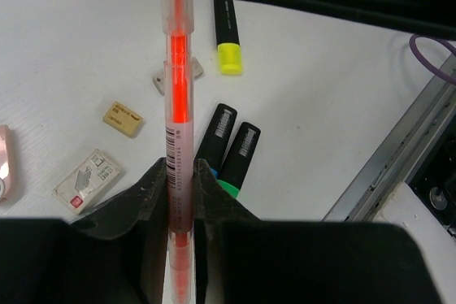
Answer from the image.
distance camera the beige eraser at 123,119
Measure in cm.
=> About 30.8 centimeters from the camera.
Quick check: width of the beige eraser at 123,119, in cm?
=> Close to 2.2 centimeters.
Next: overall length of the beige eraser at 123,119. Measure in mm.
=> My estimate is 33 millimeters.
